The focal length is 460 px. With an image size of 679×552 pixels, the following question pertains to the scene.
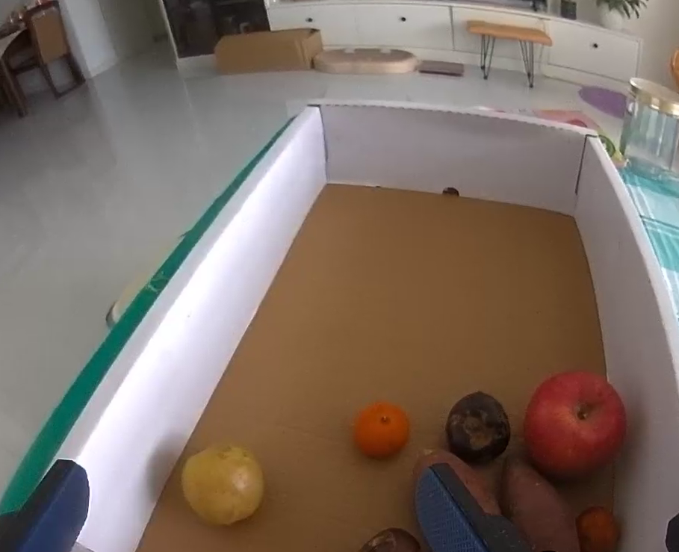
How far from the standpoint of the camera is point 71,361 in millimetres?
1138

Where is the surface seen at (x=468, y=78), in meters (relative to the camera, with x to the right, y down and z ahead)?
(0.758, -1.108, 2.362)

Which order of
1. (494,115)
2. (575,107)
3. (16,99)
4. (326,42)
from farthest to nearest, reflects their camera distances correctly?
(16,99)
(326,42)
(575,107)
(494,115)

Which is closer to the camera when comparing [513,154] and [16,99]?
[513,154]

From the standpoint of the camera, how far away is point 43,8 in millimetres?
2914

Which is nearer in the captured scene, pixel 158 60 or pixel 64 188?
pixel 64 188

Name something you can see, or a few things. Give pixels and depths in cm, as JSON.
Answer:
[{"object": "red apple", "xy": [574, 423], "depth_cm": 22.9}, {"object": "yellow fruit", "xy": [222, 483], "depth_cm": 22.3}, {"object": "white box", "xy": [225, 273], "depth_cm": 30.4}]

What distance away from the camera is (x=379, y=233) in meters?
0.44

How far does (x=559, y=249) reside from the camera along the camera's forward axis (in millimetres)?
417

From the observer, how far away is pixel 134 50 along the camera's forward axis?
3841mm

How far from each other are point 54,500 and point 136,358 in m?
0.15

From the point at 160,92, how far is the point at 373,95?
1463mm

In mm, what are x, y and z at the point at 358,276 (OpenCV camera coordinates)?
(16, 0, 396)

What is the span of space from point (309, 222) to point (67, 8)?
13.631 ft

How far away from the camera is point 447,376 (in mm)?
315

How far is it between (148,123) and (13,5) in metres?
2.67

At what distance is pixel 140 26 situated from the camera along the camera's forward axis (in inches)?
149.96

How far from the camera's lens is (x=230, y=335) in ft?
1.06
